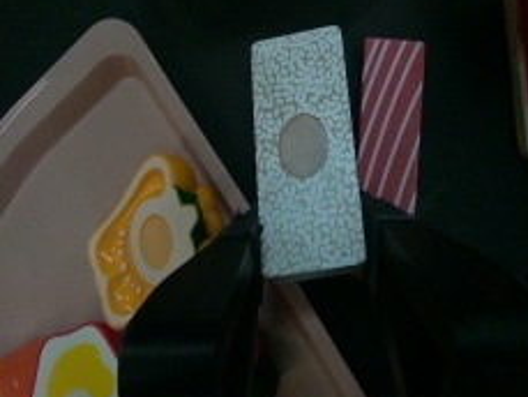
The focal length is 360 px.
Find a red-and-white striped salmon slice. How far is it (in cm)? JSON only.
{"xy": [393, 111], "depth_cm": 14.8}
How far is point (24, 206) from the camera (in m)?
0.176
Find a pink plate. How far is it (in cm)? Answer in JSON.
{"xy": [95, 121], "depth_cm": 17.3}
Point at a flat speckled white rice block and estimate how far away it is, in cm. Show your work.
Location: (307, 151)
Edges: (257, 158), (351, 149)
Apparent span = sqrt((351 - 257)^2 + (158 - 149)^2) = 94 px
Actual span: about 3.3 cm
Depth = focal length * actual span / apparent span = 360 * 3.3 / 94 = 12.6 cm
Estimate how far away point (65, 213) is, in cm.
17.4
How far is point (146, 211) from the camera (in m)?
0.147
